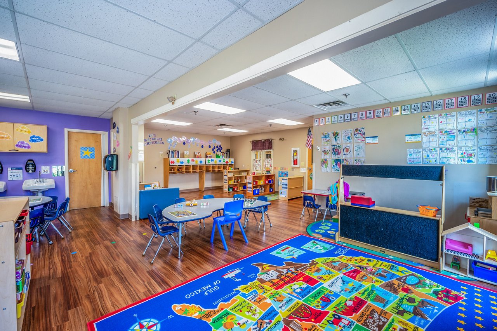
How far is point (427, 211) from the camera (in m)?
3.164
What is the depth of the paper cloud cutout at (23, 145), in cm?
530.1
